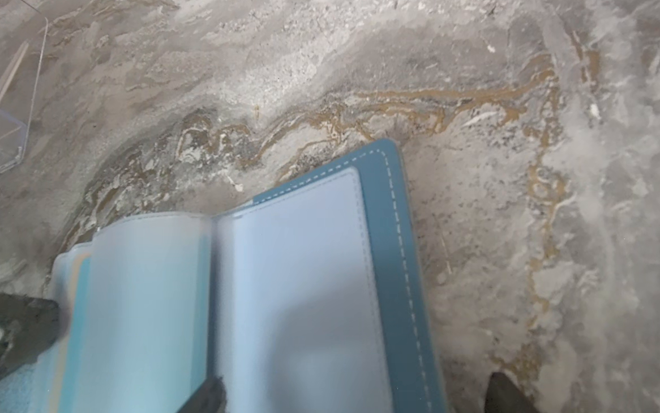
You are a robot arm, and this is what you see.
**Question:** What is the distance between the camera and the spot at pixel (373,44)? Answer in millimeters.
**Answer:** 143

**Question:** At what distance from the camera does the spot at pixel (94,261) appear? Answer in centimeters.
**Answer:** 13.6

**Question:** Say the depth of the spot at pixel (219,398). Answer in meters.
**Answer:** 0.091

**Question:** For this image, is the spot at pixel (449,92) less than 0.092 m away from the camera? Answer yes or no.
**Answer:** no

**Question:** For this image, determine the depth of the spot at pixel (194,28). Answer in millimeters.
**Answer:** 192

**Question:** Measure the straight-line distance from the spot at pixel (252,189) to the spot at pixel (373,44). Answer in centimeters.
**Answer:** 7.0

